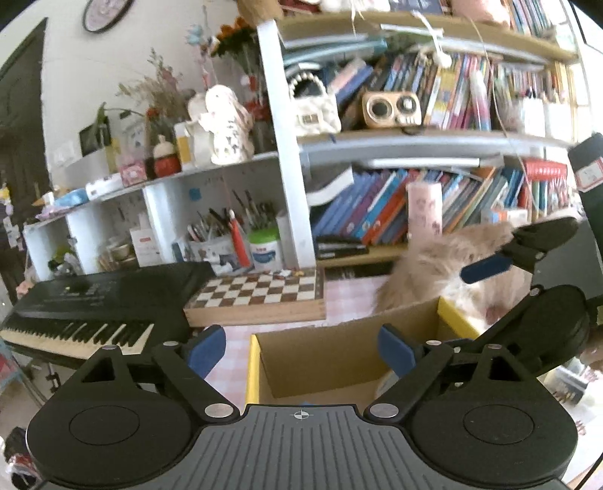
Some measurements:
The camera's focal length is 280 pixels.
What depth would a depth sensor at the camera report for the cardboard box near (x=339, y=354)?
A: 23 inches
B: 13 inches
B: 13 inches
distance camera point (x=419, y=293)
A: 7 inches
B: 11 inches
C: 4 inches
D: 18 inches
D: 18 inches
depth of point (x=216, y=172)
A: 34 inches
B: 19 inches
A: 34 inches
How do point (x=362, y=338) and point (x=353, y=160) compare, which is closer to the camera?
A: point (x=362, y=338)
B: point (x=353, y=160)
A: point (x=362, y=338)
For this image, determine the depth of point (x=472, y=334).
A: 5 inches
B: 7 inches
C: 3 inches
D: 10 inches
D: 10 inches
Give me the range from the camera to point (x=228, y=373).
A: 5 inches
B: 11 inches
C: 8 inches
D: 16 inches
D: 16 inches
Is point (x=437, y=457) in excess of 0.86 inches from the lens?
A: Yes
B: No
A: Yes
